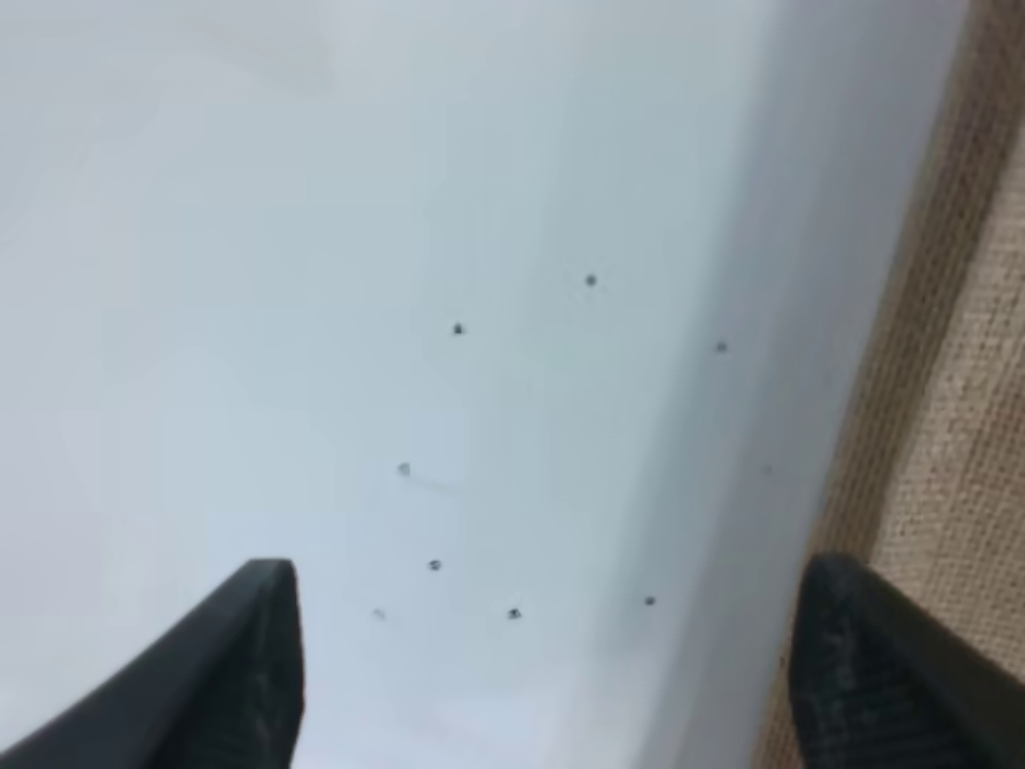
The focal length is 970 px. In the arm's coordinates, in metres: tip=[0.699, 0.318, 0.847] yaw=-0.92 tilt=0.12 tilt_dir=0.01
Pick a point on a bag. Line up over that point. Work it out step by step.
Bag: pixel (961, 418)
Where the gripper would land: (500, 377)
Offset right in the image ≈ 0.087 m
Offset up in the image ≈ 0.003 m
Image right, in the arm's axes = (cos(yaw), sin(yaw)) = (cos(-0.92), sin(-0.92)) = (0.606, -0.796)
Image up, in the arm's axes = (-sin(yaw), cos(yaw)) = (0.796, 0.606)
Move = offset right * image right + offset up * image up = 0.087 * (0.606, -0.796) + 0.003 * (0.796, 0.606) = (0.055, -0.067) m
Goal = tip + move = (0.699, 0.318) + (0.055, -0.067) = (0.754, 0.251) m
Length of the move = sqrt(0.055^2 + (-0.067)^2) = 0.087 m
Lined up before moving (within 0.02 m)? 0.087 >= 0.02, so no
